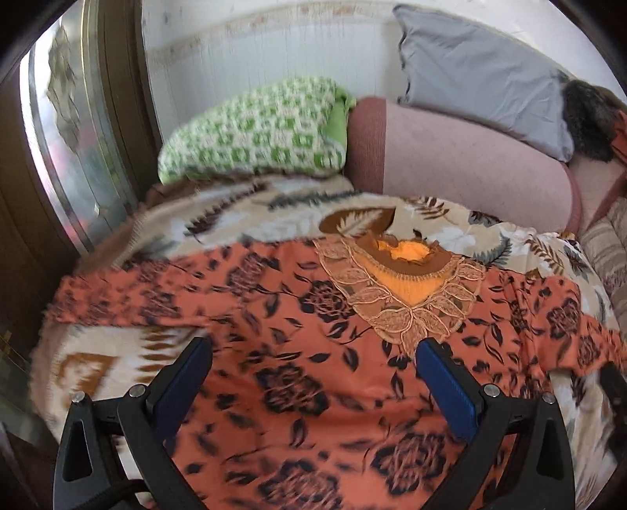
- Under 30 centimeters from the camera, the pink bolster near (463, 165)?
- No
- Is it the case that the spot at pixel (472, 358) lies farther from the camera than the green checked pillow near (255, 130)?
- No
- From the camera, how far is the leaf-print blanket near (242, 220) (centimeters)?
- 44.6 centimeters
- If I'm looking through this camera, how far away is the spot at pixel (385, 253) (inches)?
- 14.1 inches
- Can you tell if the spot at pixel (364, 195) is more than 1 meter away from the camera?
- No
